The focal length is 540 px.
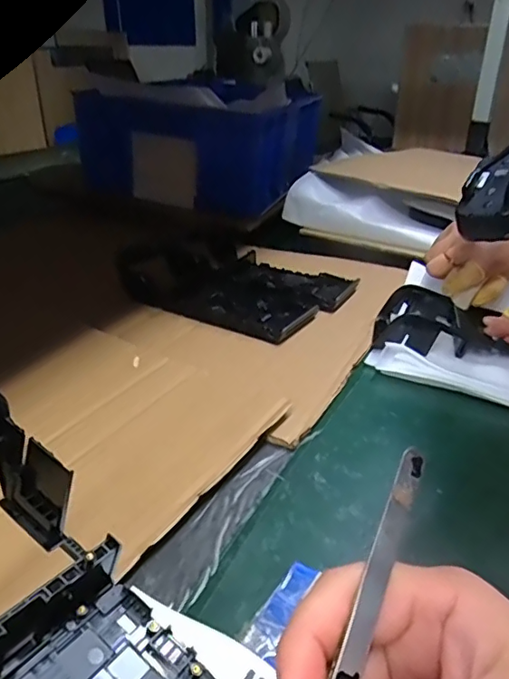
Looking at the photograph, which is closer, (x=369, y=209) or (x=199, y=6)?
(x=369, y=209)

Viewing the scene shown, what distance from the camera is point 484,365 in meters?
0.47

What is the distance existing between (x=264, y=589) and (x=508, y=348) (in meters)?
0.31

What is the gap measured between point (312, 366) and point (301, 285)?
0.17 meters

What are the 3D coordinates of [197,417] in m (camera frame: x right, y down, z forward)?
(-0.041, 0.057, 0.389)

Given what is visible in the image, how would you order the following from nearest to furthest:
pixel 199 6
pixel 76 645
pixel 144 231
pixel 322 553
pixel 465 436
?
pixel 76 645, pixel 322 553, pixel 465 436, pixel 144 231, pixel 199 6

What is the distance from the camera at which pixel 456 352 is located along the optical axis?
19.31 inches

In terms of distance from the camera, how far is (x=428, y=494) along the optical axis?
351 millimetres

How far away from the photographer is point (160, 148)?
774 millimetres

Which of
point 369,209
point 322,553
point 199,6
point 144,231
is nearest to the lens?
point 322,553

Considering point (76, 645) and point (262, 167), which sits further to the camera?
point (262, 167)

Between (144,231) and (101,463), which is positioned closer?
(101,463)

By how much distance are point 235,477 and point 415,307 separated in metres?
0.30

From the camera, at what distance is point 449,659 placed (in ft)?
0.48

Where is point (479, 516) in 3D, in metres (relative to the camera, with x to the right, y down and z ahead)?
(0.143, 0.113, 0.343)

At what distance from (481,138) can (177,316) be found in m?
1.32

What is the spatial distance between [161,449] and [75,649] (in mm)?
192

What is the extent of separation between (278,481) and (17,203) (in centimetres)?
73.2

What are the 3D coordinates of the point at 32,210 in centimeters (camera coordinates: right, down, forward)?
(-35.7, -20.7, 86.4)

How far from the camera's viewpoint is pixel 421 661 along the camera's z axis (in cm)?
15.1

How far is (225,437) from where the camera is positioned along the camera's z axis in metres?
0.36

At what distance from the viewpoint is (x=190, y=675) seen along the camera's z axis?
0.17 m

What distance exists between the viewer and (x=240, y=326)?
520mm
